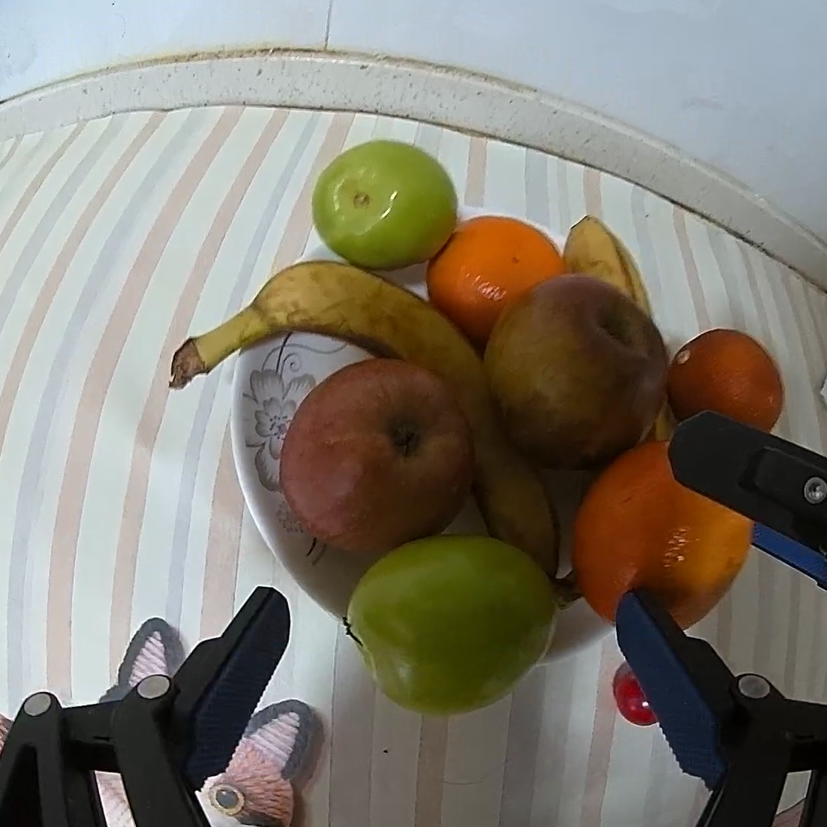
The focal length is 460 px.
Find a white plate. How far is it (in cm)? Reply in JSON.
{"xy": [278, 371], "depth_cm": 17.0}
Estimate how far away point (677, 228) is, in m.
0.284
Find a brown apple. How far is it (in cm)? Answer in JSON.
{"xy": [378, 446], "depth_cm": 12.2}
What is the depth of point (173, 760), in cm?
5.2
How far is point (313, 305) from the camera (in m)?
0.150
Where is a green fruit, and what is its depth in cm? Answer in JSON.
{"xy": [382, 199], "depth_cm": 13.5}
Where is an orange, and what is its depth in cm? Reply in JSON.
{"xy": [641, 530], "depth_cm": 11.6}
